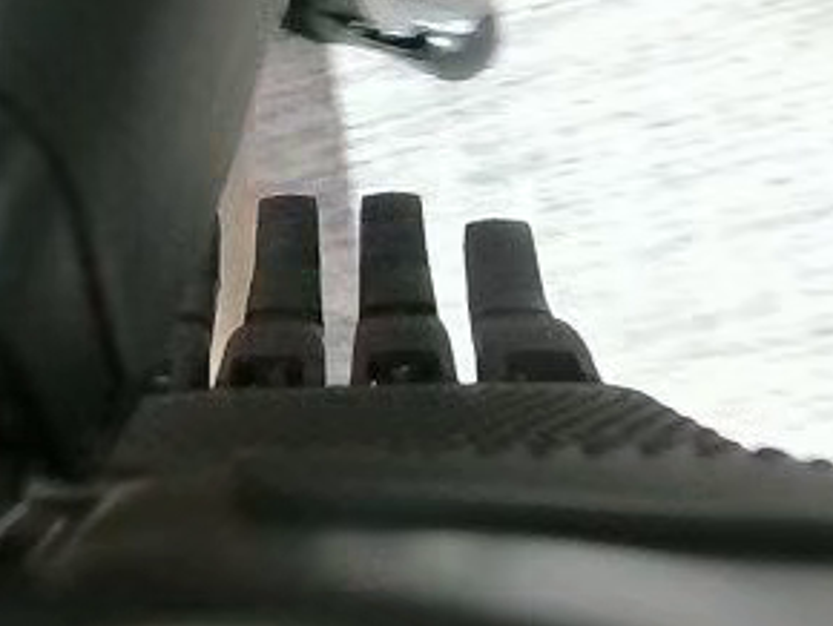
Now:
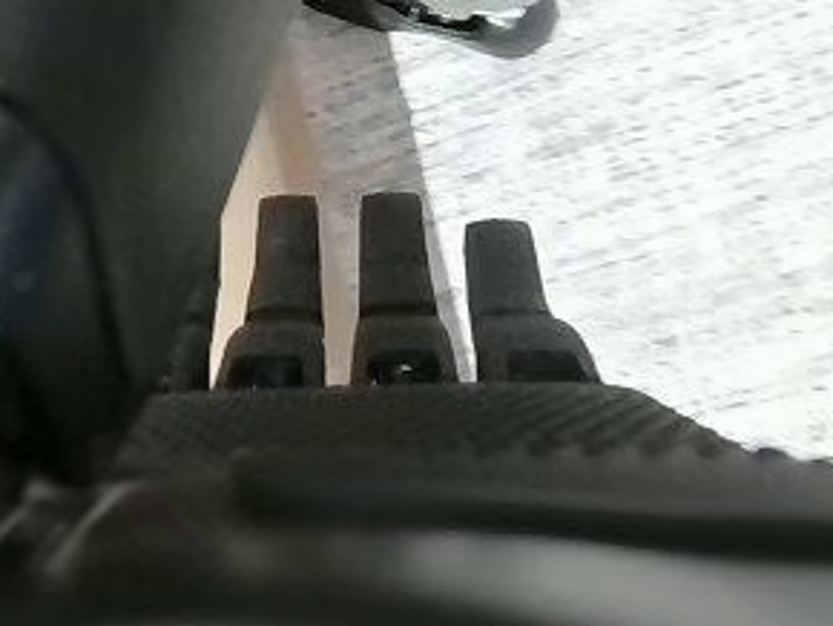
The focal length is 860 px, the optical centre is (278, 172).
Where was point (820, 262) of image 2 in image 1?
[736, 306]
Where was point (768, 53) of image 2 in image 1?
[704, 94]
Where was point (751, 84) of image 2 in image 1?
[685, 125]
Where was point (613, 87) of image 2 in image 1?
[550, 117]
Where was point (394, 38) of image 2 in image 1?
[333, 50]
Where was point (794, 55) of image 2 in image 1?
[729, 99]
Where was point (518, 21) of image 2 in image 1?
[464, 40]
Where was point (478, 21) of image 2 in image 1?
[421, 39]
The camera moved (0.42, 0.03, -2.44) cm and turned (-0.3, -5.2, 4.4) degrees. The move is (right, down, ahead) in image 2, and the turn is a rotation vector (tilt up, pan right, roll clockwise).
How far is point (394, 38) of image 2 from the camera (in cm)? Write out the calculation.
Same point in image 1: (333, 50)
Lens distortion: small
Corrected for the turn = (333, 50) rotated by (0.3, 5.2, -4.4) degrees = (402, 37)
Shift in x = 402 − 394 = 8 px, too small to triangulate
Estimated depth ≈ 58.3 cm
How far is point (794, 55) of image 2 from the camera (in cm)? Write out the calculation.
Same point in image 1: (729, 99)
Lens distortion: small
Corrected for the turn = (729, 99) rotated by (0.3, 5.2, -4.4) degrees = (826, 51)
Shift in x = 826 − 794 = 32 px
Pixels from centre = 826 − 278 = 548 px
Depth = (focal length × move right − pixels from centre × move ahead) / shift = (860 × 0.42 − 548 × (-2.44)) / 32 = (361.2 − (-1337.12)) / 32 = 1698.32 / 32 = 53.1 cm
